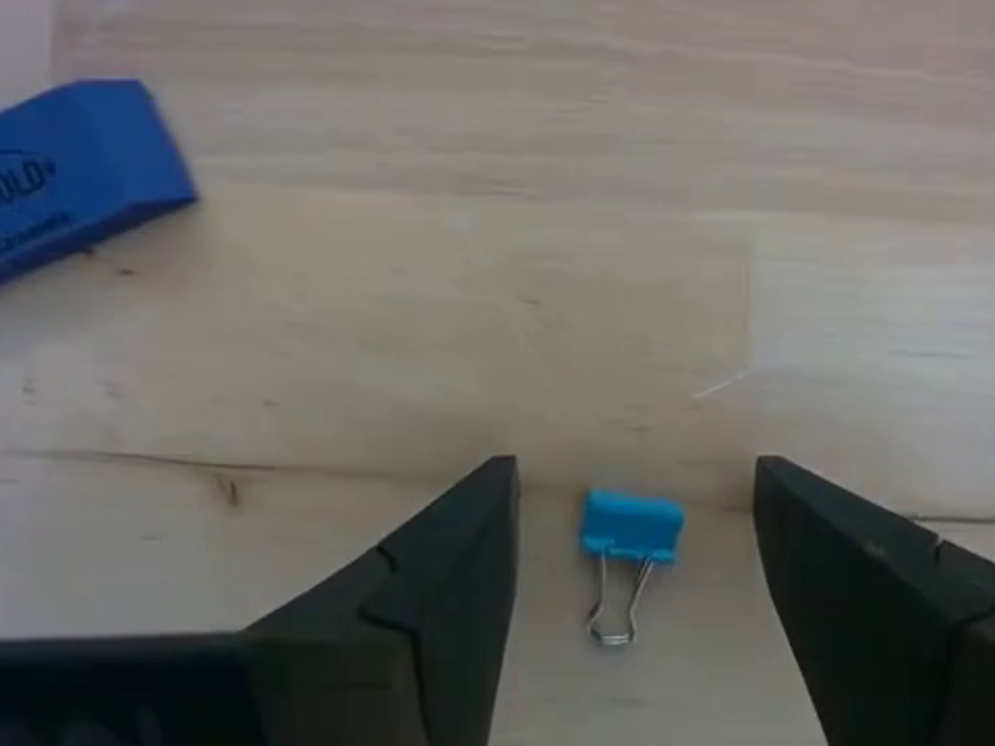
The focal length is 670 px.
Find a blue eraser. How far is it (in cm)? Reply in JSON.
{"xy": [59, 173], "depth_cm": 9.9}
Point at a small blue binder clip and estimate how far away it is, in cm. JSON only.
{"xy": [629, 525], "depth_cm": 10.6}
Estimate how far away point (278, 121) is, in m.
0.11
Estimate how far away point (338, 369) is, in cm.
10.7
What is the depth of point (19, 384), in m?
0.11
